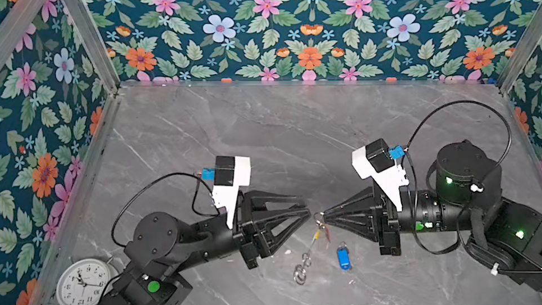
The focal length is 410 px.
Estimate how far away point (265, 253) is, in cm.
57.2
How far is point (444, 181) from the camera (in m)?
0.496
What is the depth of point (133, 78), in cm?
126.2
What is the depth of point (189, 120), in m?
1.149
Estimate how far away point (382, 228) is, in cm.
56.7
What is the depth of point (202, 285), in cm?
86.9
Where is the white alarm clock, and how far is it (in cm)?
(81, 282), 82.6 cm
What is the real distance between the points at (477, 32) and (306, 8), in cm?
48.0
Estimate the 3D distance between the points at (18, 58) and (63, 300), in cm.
50.2
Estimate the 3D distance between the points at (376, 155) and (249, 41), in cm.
73.5
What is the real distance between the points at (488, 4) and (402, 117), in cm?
36.4
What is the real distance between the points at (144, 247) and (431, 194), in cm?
36.9
